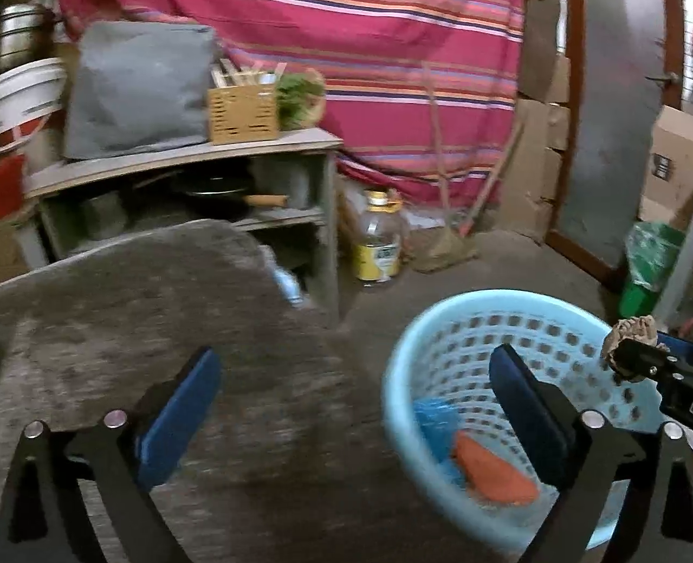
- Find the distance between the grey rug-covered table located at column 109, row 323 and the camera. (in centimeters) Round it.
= 26
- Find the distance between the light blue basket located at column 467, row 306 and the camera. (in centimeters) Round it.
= 30
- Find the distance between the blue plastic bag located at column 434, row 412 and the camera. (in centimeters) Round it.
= 26
